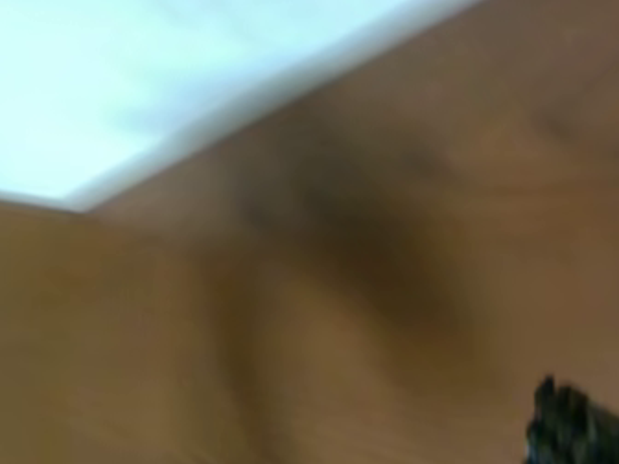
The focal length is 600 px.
distant one of the surface at <135, 109>, the surface at <174, 181> = The surface at <174, 181>
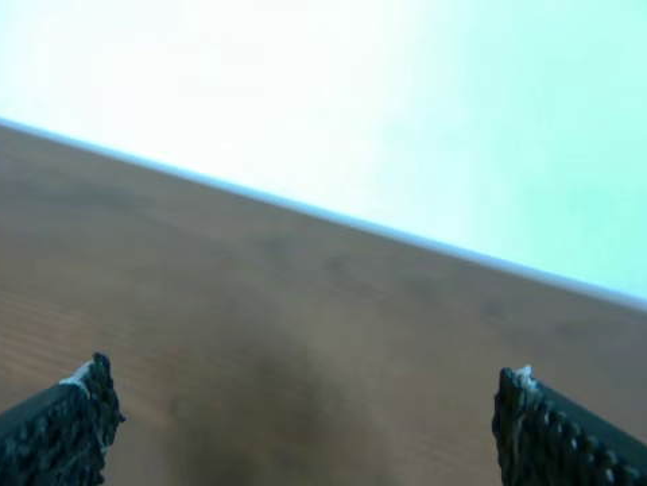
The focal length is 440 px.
distant one of the surface at <307, 398>, the surface at <592, 124> = The surface at <592, 124>
